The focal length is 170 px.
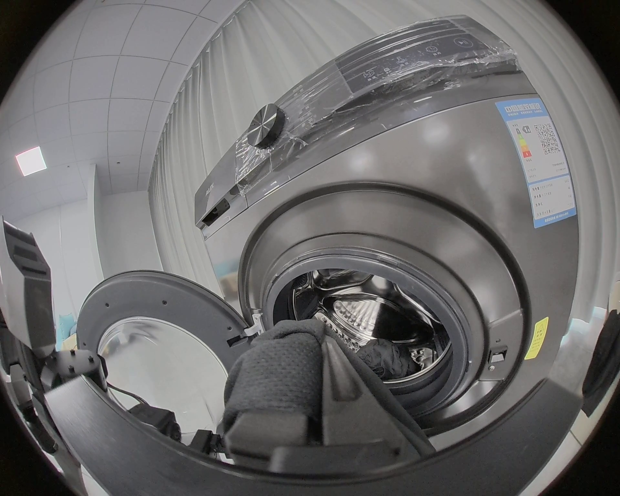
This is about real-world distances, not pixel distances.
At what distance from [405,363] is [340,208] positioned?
414mm

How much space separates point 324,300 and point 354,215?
486 millimetres

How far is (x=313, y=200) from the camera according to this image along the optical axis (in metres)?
0.187

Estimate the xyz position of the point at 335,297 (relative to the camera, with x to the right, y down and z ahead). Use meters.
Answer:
(0.087, 0.175, 0.568)

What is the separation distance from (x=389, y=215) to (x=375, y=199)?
0.068 feet

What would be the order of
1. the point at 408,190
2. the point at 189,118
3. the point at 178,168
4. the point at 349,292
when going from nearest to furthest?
the point at 408,190 → the point at 349,292 → the point at 189,118 → the point at 178,168

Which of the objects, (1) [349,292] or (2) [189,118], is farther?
(2) [189,118]

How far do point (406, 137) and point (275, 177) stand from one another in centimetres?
14.9

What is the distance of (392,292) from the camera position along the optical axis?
17.14 inches

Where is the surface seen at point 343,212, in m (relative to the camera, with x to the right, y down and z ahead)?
(0.035, -0.037, 0.173)

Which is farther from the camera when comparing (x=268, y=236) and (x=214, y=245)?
(x=214, y=245)

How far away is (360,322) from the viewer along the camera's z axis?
0.533 meters

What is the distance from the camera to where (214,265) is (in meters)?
0.358

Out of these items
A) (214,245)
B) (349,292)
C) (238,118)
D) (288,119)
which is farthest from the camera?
(238,118)

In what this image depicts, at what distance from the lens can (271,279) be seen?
26.2 cm

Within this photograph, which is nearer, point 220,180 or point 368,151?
point 368,151

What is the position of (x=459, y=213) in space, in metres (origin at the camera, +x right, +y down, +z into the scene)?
(0.125, -0.029, 0.110)

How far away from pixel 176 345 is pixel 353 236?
0.335m

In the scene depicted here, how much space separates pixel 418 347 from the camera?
0.401 metres

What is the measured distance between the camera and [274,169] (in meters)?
0.194

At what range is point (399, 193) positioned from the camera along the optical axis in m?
0.135

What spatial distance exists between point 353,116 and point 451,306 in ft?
0.672

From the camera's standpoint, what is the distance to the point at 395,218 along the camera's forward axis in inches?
5.70
